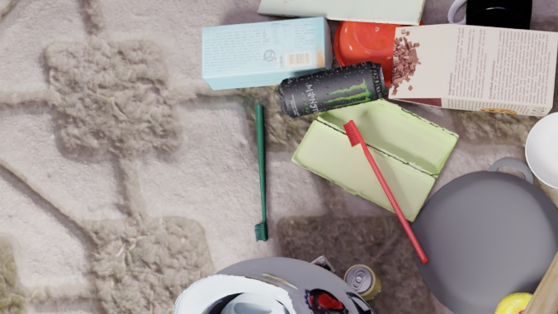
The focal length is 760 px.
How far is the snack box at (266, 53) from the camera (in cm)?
103.4
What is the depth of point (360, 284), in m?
0.921
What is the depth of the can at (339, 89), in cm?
98.9
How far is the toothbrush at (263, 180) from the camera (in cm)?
101.9
